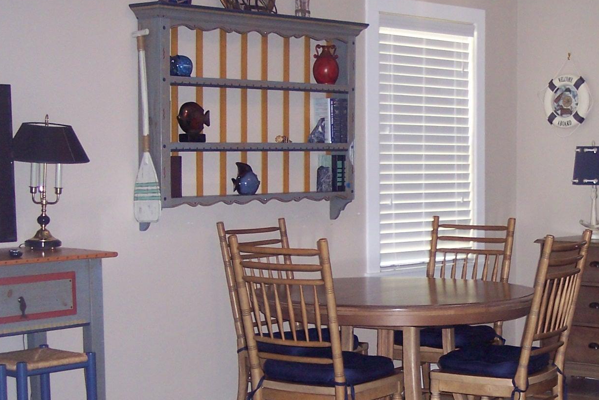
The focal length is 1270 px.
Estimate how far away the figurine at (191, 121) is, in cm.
602.0
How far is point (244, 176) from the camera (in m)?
6.362
